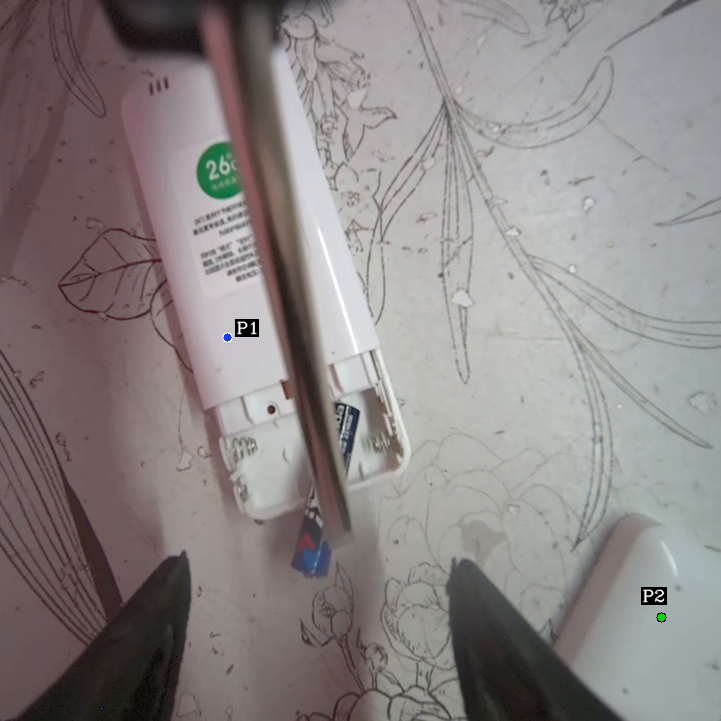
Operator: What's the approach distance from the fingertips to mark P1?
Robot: 4 centimetres
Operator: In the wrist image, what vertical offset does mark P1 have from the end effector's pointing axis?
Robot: up 4 centimetres
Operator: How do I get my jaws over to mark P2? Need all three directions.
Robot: right 9 centimetres, down 2 centimetres, forward 1 centimetre
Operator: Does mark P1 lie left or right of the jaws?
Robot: left
